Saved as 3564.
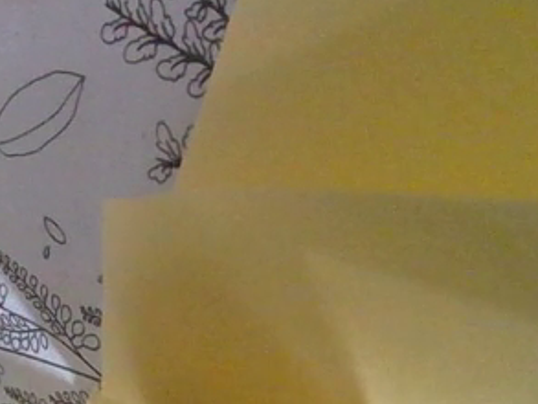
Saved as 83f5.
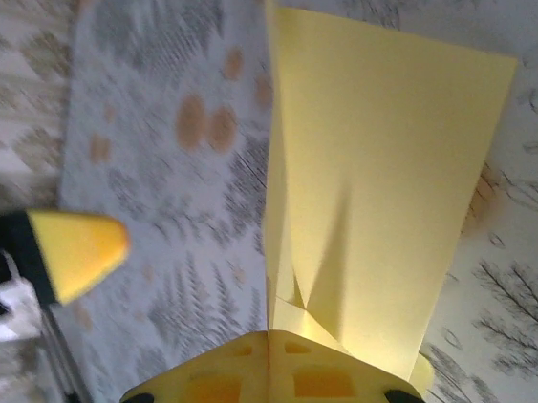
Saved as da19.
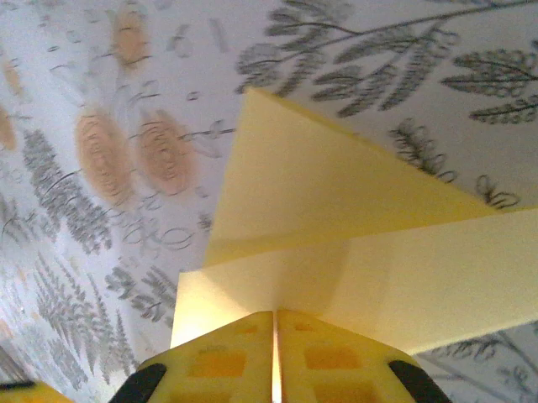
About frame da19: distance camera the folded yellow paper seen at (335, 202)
Around 0.08 m

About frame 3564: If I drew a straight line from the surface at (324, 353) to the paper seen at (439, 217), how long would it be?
Around 0.02 m

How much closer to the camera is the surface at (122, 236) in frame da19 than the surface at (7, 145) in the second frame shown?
0.40 m

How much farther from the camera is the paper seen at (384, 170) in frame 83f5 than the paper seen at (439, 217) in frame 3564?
0.06 m

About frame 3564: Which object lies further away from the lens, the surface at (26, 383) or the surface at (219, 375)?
The surface at (26, 383)

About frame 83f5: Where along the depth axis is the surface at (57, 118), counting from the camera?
Around 0.58 m

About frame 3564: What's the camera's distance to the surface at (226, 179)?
Around 0.07 m

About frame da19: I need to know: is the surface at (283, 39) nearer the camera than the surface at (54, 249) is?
Yes

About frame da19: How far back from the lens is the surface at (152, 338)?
Around 0.16 m

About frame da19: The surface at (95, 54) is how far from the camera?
Around 0.12 m

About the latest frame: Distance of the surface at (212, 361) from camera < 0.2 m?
Yes

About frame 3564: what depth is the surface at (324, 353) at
Around 0.07 m

